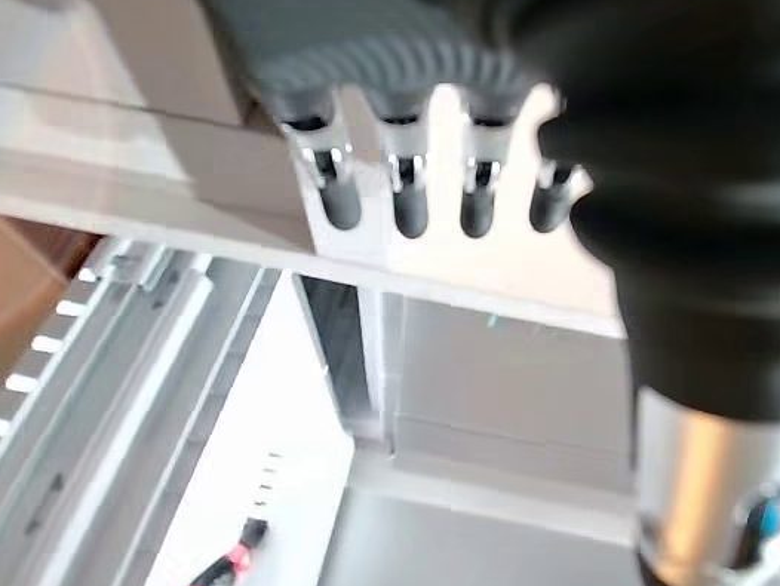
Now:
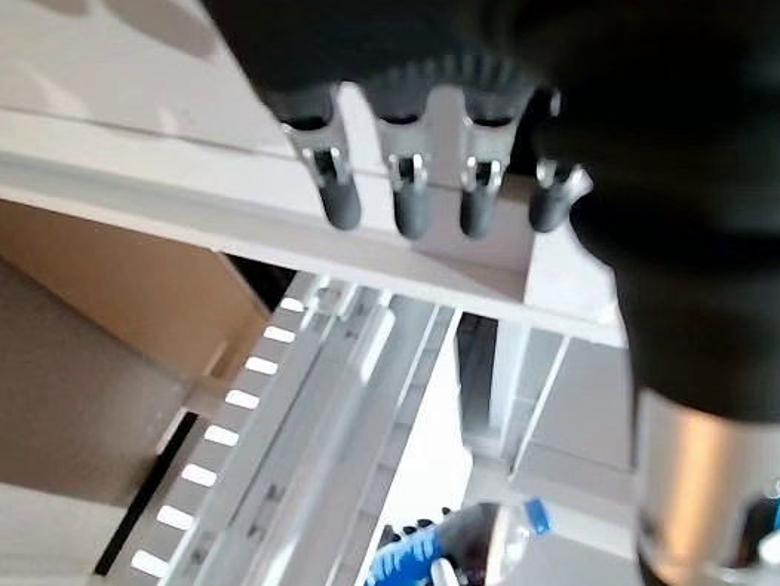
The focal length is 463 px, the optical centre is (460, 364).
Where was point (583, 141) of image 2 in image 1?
on the gripper
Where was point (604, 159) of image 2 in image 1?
on the gripper
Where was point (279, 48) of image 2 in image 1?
on the gripper
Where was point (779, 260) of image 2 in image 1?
on the gripper
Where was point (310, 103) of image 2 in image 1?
on the gripper
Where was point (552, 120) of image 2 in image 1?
on the gripper
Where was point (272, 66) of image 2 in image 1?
on the gripper
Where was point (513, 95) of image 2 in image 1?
on the gripper
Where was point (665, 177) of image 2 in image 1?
on the gripper
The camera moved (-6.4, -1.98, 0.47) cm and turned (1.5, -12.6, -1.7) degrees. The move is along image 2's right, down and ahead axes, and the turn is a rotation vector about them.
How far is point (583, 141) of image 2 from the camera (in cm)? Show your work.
In image 1: it moves with the camera, so can't triangulate
Depth ≈ 6.2 cm
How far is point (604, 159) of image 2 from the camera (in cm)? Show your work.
In image 1: it moves with the camera, so can't triangulate
Depth ≈ 6.1 cm
